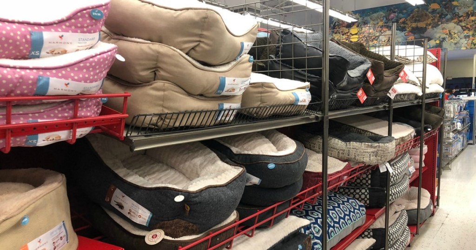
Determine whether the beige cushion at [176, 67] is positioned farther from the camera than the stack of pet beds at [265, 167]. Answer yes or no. no
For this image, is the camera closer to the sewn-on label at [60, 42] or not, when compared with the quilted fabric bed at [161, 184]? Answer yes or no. yes
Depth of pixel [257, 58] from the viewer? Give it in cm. 275.9cm
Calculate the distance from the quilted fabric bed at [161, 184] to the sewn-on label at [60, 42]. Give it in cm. 57.0cm
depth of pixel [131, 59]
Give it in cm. 152.1cm
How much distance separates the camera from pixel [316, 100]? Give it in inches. 102.0in
